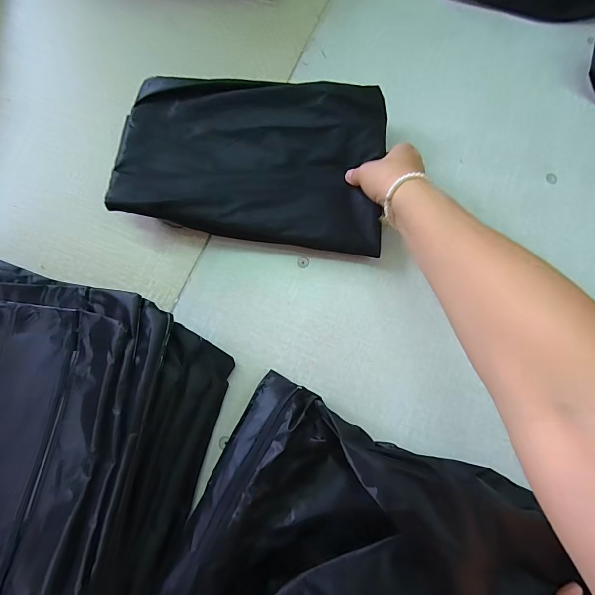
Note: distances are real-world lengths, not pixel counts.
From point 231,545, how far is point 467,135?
53.0 centimetres

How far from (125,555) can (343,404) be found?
247mm

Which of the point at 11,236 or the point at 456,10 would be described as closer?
the point at 11,236

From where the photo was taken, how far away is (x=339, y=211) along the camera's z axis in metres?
0.386

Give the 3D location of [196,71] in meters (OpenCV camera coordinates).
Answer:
(-0.135, -0.303, 0.448)

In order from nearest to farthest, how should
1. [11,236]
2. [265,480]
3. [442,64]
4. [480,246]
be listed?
[480,246] → [265,480] → [11,236] → [442,64]

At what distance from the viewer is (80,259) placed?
1.327ft

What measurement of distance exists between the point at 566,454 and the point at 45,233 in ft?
1.736

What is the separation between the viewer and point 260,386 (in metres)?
0.355

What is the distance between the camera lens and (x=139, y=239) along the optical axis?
15.95 inches

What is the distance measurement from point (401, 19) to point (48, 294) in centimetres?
58.6

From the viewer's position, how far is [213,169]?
380 mm

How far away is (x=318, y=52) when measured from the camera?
462mm

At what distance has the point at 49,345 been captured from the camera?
0.358 metres

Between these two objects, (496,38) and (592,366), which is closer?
(592,366)

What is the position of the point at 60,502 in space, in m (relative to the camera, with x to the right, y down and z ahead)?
(-0.225, 0.194, 0.317)

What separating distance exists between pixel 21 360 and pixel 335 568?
38.2cm

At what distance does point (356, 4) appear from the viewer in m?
0.477

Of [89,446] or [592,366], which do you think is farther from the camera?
[89,446]

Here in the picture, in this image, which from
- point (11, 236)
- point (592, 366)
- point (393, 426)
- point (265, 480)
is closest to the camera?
point (592, 366)

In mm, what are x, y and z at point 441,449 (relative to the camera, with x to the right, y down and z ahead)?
(154, 163, 356)

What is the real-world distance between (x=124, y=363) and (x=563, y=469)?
34.1 cm

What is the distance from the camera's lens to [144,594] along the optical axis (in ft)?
1.040
